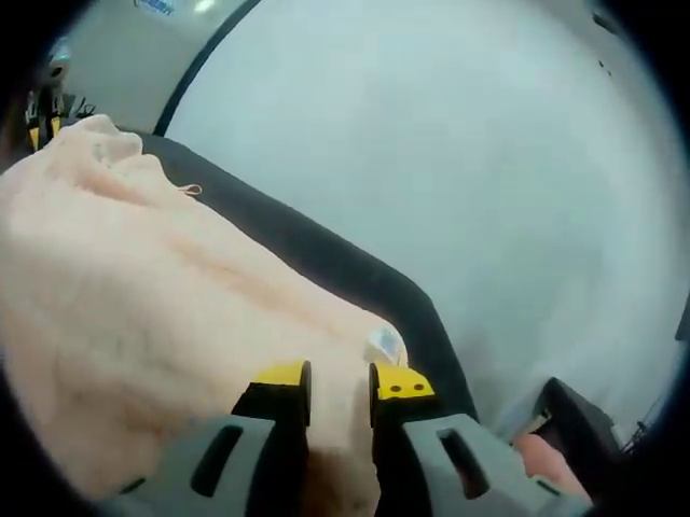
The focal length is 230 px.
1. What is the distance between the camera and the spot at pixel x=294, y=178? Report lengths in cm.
59.0 centimeters.
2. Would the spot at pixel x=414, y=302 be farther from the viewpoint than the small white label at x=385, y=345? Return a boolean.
True
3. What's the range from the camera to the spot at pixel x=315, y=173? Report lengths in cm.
57.6 centimeters.
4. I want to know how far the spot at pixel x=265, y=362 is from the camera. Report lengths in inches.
4.1 inches.
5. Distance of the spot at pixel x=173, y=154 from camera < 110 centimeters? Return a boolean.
True
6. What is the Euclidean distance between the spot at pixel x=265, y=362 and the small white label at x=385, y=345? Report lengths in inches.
4.0 inches.
